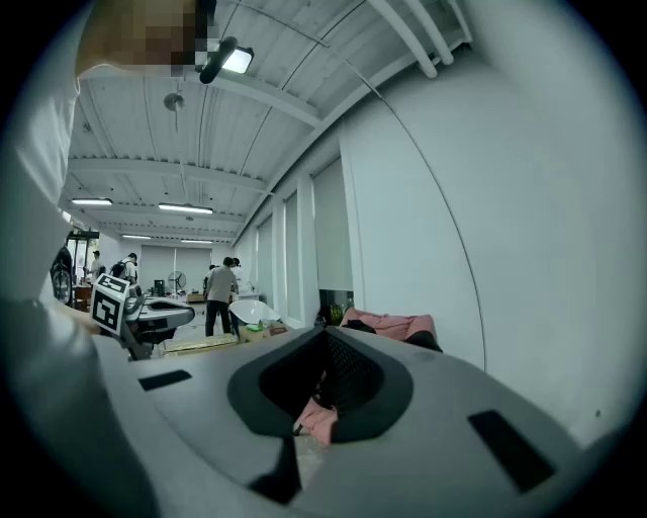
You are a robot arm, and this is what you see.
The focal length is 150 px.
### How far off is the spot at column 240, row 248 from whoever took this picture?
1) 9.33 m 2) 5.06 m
2

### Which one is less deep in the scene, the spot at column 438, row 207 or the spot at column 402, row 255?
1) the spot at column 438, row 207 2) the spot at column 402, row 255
1

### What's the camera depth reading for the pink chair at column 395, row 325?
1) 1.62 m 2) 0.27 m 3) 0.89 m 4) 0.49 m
3

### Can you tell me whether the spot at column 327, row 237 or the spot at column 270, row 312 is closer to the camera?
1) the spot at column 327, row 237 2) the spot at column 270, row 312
1

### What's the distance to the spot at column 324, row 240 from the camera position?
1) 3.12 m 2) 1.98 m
2

